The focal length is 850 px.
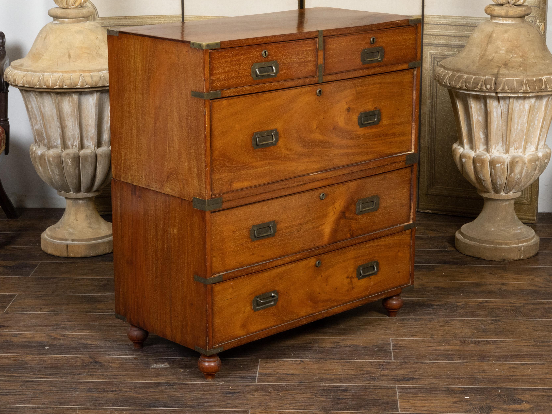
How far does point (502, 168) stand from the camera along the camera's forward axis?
3685mm

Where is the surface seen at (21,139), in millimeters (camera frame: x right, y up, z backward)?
(-1365, 361, -4521)

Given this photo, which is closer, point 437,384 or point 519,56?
point 437,384

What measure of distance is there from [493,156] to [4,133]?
221 centimetres

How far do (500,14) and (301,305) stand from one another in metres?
1.60

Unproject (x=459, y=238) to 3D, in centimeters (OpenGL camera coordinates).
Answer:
(85, -14, -392)

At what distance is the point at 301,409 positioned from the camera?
2567 mm

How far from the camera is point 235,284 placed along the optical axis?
2.69 meters

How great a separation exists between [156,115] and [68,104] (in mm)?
1158

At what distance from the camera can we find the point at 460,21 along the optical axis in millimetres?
4164

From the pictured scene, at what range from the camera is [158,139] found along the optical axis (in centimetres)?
263

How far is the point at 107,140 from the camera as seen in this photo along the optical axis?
12.5 feet

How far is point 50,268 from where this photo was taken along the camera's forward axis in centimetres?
372

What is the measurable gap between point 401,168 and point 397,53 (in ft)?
1.38

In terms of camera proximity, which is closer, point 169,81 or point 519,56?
point 169,81

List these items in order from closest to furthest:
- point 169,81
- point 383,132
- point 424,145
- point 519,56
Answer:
1. point 169,81
2. point 383,132
3. point 519,56
4. point 424,145

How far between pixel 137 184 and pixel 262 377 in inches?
29.5

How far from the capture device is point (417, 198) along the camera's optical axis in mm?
4513

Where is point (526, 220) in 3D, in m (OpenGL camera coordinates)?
(1.27, -0.07, -4.30)

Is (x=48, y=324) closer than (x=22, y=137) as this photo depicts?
Yes

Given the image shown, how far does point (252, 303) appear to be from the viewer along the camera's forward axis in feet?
9.03

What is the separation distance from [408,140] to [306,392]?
997 millimetres

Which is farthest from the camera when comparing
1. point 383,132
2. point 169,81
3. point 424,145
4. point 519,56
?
point 424,145
